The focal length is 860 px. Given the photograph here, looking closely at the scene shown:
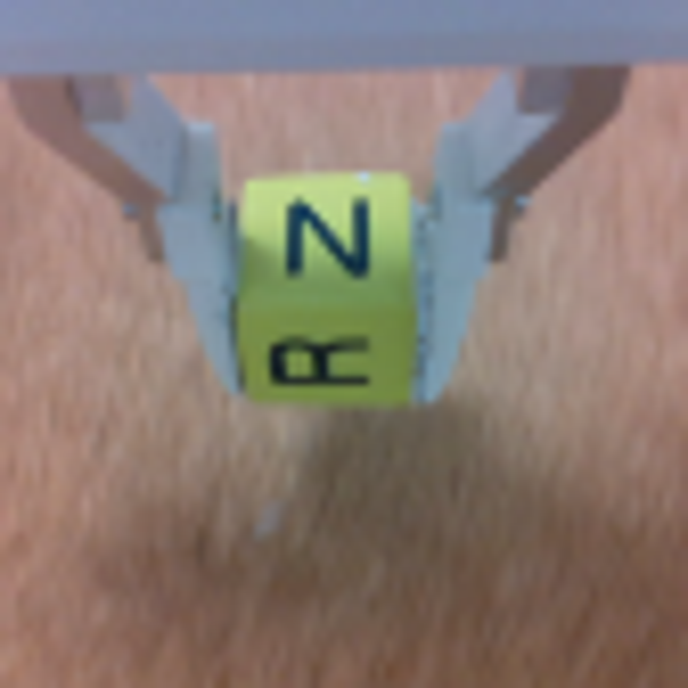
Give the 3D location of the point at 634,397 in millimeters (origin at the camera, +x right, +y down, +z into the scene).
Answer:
(68, 13, 209)

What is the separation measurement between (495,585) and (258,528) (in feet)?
0.171

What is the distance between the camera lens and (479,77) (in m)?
0.277

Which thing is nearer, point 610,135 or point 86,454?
point 86,454

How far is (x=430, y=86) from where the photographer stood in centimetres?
27.3

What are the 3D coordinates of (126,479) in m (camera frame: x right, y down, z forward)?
(-0.051, 0.031, 0.197)

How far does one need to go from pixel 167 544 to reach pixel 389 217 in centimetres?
8.5

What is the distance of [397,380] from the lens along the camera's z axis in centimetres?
18.4

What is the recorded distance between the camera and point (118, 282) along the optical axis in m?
0.233

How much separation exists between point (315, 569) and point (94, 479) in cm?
5.5

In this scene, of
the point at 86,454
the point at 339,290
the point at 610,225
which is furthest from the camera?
the point at 610,225

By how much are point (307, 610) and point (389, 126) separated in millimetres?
149

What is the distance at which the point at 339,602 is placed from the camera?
0.178 metres

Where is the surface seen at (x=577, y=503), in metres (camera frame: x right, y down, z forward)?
(0.050, 0.035, 0.192)

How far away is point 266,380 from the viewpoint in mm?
185

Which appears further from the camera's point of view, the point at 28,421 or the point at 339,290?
the point at 28,421

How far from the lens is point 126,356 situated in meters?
0.218

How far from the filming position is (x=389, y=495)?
0.194 metres

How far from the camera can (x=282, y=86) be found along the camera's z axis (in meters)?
0.272

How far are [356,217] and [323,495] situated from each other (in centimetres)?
6.3

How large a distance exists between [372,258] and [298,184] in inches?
0.94

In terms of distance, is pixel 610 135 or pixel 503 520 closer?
pixel 503 520

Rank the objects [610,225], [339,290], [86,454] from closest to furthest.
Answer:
1. [339,290]
2. [86,454]
3. [610,225]
